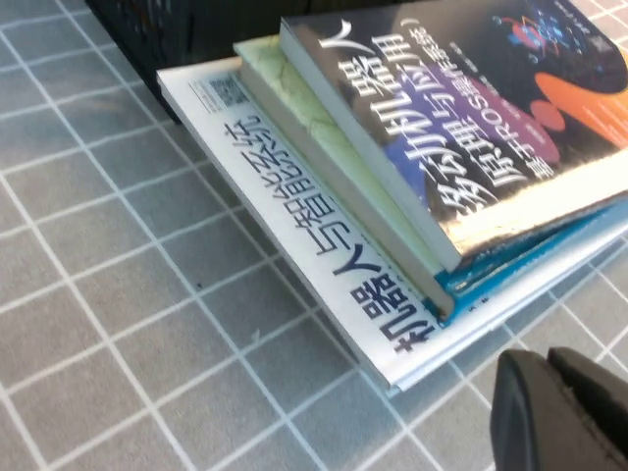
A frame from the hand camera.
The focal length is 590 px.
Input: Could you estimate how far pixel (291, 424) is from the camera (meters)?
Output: Looks like 0.291 m.
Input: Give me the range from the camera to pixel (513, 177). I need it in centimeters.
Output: 32.0 cm.
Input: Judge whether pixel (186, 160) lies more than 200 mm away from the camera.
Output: Yes
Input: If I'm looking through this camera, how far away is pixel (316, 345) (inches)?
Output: That's 12.7 in.
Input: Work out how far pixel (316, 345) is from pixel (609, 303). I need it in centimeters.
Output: About 21.5 cm apart.
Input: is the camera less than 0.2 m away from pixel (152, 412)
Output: No
